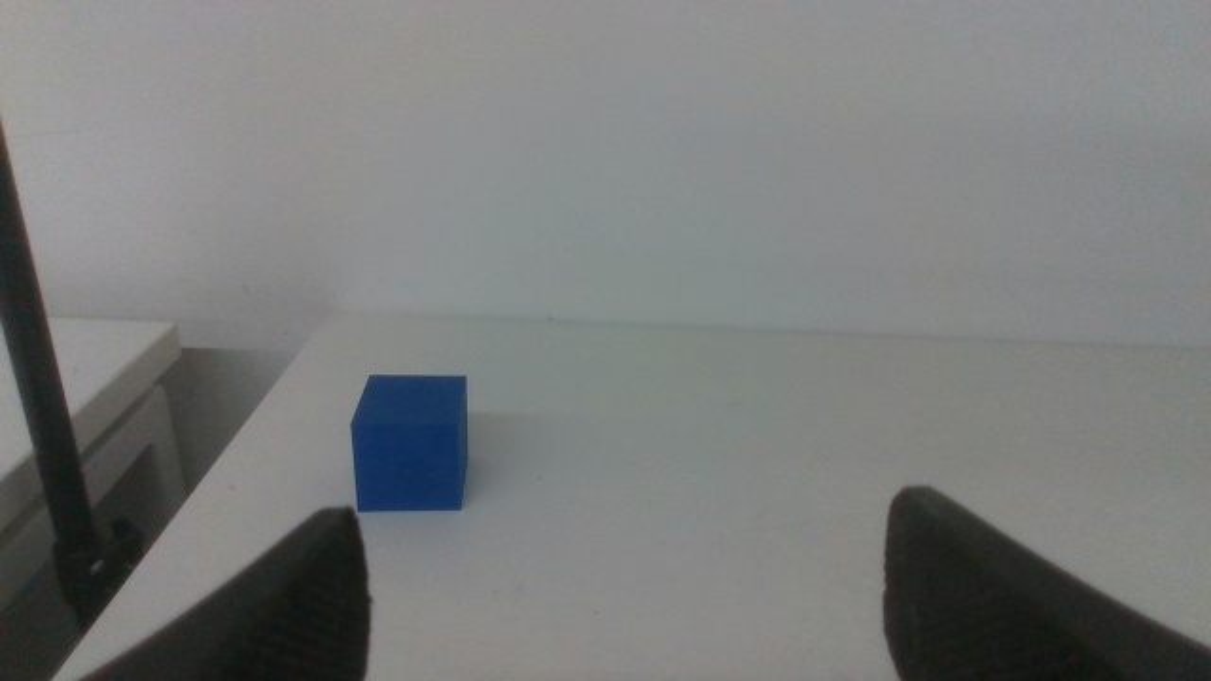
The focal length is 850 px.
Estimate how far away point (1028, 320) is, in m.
0.645
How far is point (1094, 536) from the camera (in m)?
0.436
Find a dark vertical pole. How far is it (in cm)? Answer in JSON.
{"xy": [40, 409], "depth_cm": 44.1}
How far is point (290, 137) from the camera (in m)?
0.607
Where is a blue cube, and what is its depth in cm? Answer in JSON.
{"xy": [411, 441], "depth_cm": 41.8}
